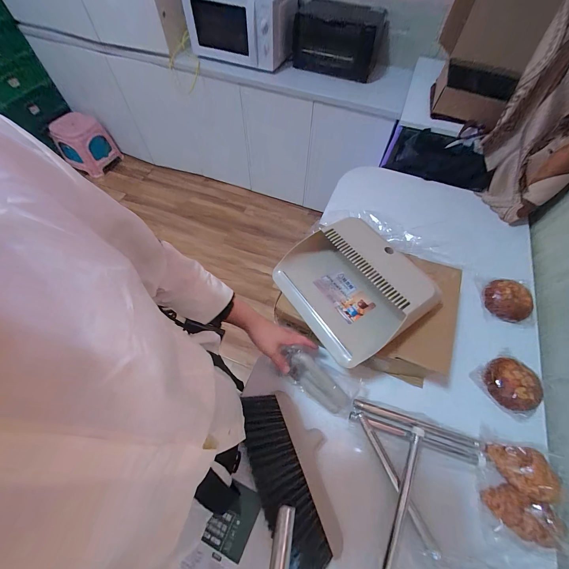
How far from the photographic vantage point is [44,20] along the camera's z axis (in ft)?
4.184

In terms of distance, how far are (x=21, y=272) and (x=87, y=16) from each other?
176.8 centimetres

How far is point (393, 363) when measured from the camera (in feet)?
1.696

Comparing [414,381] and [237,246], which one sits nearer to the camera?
[414,381]

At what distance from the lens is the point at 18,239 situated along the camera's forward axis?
159 mm

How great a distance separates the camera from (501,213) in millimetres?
832

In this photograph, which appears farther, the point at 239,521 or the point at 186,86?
the point at 186,86

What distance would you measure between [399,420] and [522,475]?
207 millimetres

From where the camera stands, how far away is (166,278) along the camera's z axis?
1.305 ft

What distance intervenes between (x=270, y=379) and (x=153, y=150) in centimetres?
179.4

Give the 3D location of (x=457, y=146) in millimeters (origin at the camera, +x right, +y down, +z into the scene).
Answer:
(605, -485, 920)

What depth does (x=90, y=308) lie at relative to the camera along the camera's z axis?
7.11 inches

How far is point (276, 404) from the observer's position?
0.521 metres

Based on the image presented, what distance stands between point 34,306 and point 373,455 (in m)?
0.546

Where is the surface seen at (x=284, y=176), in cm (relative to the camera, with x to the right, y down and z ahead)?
(-0.1, -69.9, 169.6)

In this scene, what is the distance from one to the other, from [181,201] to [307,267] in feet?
4.840

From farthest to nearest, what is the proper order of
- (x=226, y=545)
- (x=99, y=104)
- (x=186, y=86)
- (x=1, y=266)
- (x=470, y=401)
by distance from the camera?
(x=99, y=104)
(x=186, y=86)
(x=470, y=401)
(x=226, y=545)
(x=1, y=266)

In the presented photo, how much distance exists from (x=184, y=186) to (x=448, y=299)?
180.3 cm

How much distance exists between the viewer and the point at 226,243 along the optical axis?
5.224 ft

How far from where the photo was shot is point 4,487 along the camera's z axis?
0.131 m

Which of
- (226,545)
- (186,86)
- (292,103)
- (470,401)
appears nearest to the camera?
(226,545)

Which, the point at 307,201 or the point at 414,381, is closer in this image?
the point at 414,381

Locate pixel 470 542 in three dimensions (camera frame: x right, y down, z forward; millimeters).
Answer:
(306, 425, 434)
